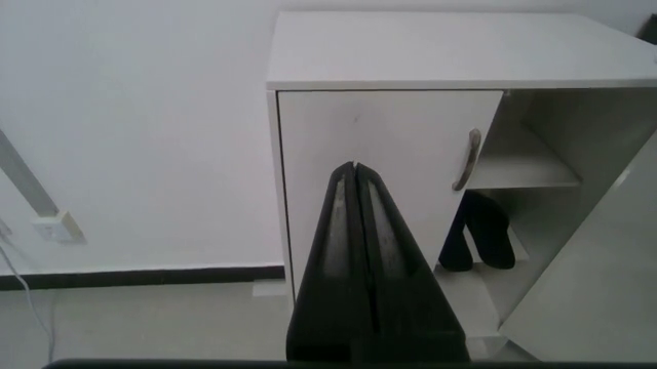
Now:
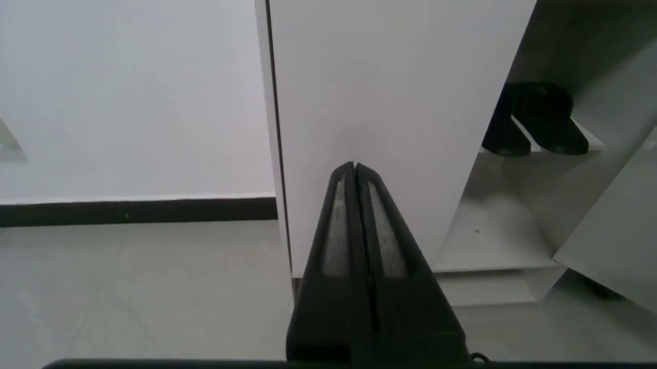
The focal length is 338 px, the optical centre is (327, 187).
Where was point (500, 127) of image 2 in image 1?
[451, 248]
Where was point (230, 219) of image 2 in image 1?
[246, 281]
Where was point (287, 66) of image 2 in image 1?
[302, 253]
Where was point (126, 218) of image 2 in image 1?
[162, 281]
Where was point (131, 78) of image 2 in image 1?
[176, 192]
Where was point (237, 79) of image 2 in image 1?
[257, 192]
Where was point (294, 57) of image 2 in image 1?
[306, 250]
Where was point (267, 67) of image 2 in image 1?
[289, 255]
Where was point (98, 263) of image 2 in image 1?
[141, 320]
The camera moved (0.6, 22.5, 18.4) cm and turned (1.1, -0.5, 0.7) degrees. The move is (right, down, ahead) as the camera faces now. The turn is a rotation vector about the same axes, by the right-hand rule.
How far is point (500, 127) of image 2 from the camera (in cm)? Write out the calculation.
Match in image 1: (451, 248)
Lens distortion: small
With the camera's turn undone = (451, 248) rotated by (-1.1, 0.5, -0.7) degrees = (456, 253)
Parallax in y = 253 - 127 = 126 px
Pixels from centre = 253 - 187 = 66 px
Depth = (focal length * move down - pixels from centre * move ahead) / parallax = (338 * 22.5 - 66 * 18.4) / 126 = (7605 - 1214.4) / 126 = 6390.6 / 126 = 50.7 cm
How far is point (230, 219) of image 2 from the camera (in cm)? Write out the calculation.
Match in image 1: (246, 281)
Lens distortion: small
With the camera's turn undone = (246, 281) rotated by (-1.1, 0.5, -0.7) degrees = (250, 289)
Parallax in y = 289 - 219 = 70 px
Pixels from centre = 289 - 187 = 102 px
Depth = (focal length * move down - pixels from centre * move ahead) / parallax = (338 * 22.5 - 102 * 18.4) / 70 = (7605 - 1876.8) / 70 = 5728.2 / 70 = 81.8 cm
